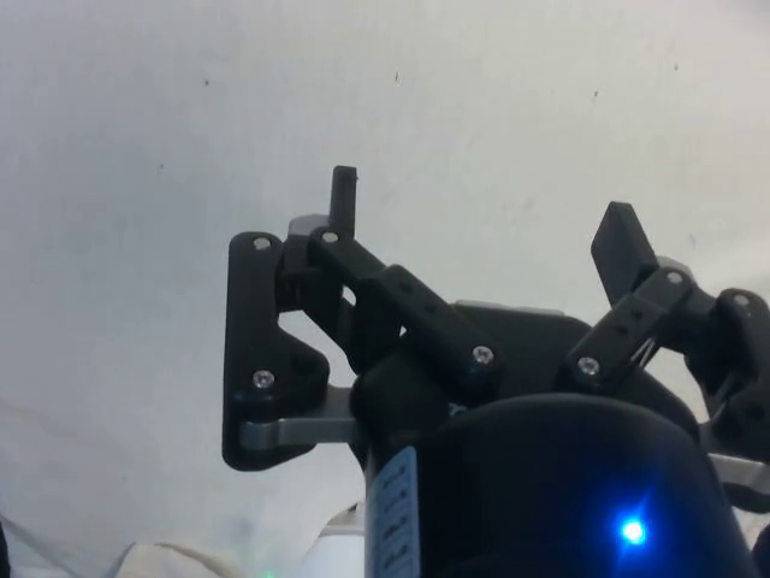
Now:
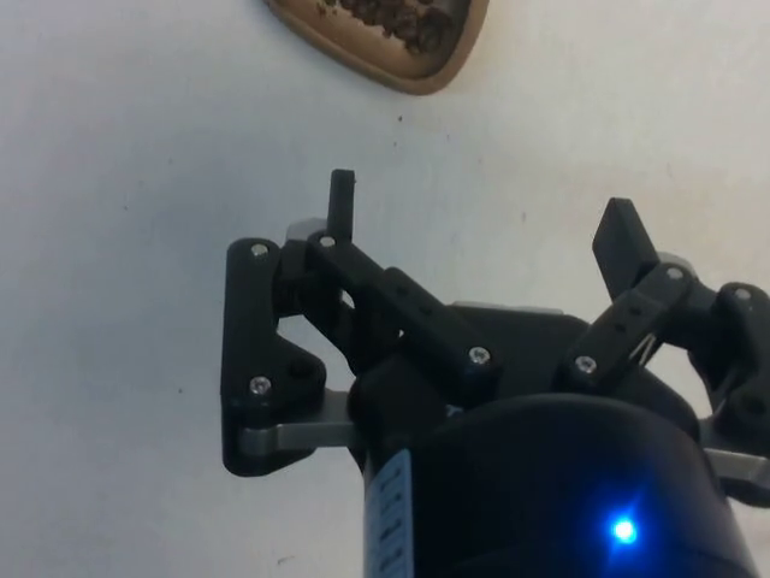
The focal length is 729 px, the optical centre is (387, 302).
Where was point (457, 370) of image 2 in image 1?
moved
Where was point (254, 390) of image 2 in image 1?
moved
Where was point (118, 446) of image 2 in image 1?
[106, 225]
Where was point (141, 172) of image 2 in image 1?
out of view
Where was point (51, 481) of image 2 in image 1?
[41, 263]
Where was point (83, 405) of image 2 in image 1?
[73, 181]
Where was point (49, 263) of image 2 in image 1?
[42, 26]
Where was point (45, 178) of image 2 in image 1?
out of view
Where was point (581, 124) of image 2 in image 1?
out of view
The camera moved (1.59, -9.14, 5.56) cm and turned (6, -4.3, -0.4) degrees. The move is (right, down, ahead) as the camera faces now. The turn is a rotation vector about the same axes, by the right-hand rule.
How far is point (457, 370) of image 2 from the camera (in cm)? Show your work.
In image 1: it moved, so can't triangulate
Depth ≈ 13.4 cm
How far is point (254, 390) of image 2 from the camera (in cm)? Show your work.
In image 1: it moved, so can't triangulate
Depth ≈ 14.1 cm
